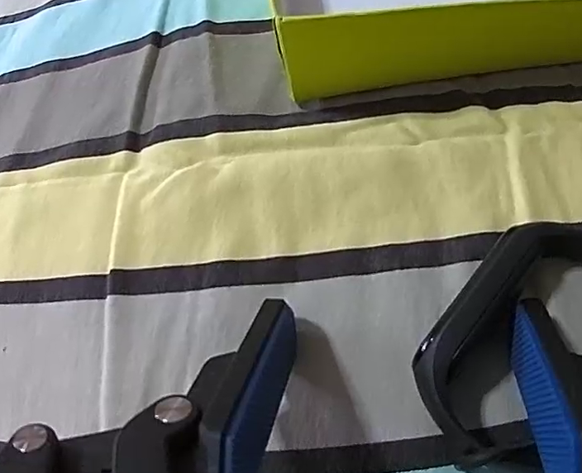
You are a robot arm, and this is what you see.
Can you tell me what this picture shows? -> My gripper's two blue-padded fingers are over a striped cloth, with a black angular loop-shaped object around the right finger and part of a lime-green box at the top.
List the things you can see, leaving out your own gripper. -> Striped cloth, lime-green box, black loop-shaped object
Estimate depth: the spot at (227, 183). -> Approximately 15.1 centimetres.
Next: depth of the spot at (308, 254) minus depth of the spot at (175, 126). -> Estimated -2.9 centimetres.
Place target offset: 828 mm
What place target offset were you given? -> The place target offset I was given is 828 mm.
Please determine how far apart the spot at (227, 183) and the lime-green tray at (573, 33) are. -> 11.9 centimetres
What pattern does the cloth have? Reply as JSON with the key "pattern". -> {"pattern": "stripes"}
